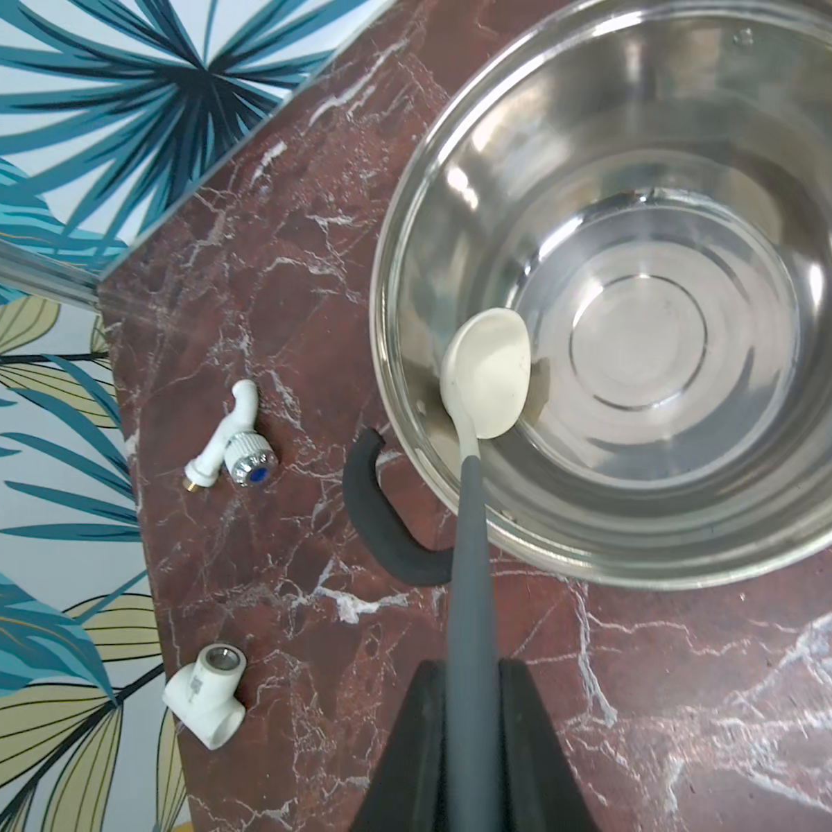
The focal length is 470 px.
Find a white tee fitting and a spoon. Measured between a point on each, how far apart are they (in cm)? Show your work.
White tee fitting: at (204, 695), depth ≈ 37.7 cm
Spoon: at (489, 376), depth ≈ 29.9 cm
Difference across the image ≈ 32.8 cm
Depth difference = 37.7 - 29.9 = 7.8 cm
Total distance = sqrt(difference across the image^2 + depth difference^2) = sqrt(32.8^2 + 7.8^2) = 33.7 cm
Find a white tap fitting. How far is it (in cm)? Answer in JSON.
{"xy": [226, 432], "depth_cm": 41.6}
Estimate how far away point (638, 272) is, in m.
0.317
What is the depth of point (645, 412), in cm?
30.6
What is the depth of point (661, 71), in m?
0.242
